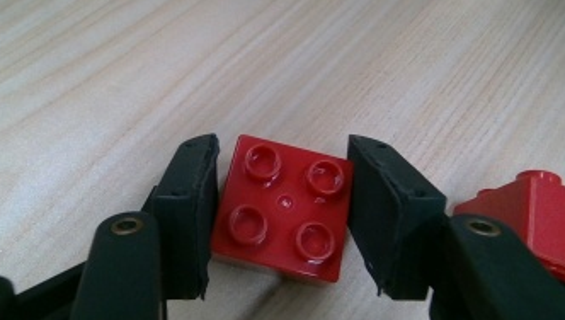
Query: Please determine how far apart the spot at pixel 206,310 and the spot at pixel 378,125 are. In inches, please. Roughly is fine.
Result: 3 inches.
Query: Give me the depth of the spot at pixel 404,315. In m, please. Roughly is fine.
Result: 0.11 meters.
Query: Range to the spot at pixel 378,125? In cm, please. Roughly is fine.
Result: 13 centimeters.
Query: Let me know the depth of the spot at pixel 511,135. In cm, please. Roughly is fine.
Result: 13 centimeters.
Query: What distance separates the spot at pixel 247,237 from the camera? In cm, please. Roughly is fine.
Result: 8 centimeters.
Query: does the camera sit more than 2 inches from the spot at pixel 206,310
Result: Yes.
